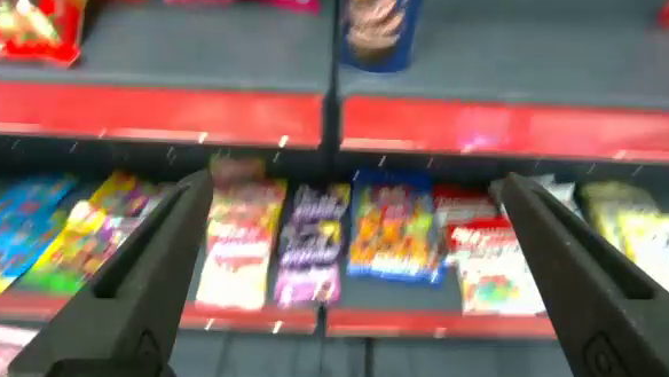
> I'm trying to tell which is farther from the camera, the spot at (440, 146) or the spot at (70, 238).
The spot at (70, 238) is further.
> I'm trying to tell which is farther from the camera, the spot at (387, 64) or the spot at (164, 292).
The spot at (387, 64) is further.
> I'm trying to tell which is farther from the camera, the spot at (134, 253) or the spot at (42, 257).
The spot at (42, 257) is further.
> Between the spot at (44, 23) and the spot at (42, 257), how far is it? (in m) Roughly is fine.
About 0.51 meters, straight-line.
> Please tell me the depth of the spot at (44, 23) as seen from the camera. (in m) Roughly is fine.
0.31 meters from the camera.
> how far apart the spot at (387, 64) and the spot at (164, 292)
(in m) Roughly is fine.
0.27 meters or so.
